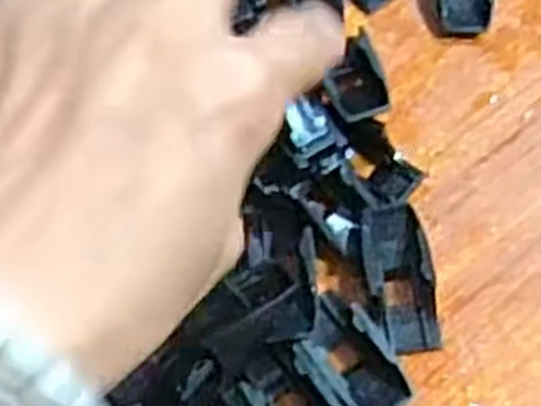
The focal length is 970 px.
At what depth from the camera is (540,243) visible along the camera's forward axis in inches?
10.92

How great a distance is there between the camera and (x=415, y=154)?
292 millimetres

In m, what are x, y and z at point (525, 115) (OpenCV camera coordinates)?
(0.079, -0.027, 0.295)

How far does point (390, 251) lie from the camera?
0.273 m

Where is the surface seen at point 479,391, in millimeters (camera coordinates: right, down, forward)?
(57, 51, 262)

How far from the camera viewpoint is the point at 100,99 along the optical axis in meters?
0.190

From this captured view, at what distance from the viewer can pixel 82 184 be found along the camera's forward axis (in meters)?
0.183

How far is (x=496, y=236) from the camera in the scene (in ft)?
0.917

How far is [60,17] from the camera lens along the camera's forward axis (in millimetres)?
202

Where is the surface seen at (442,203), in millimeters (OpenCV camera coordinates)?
(51, 0, 285)

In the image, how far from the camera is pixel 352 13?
0.314 meters

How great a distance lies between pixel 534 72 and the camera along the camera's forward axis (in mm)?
301
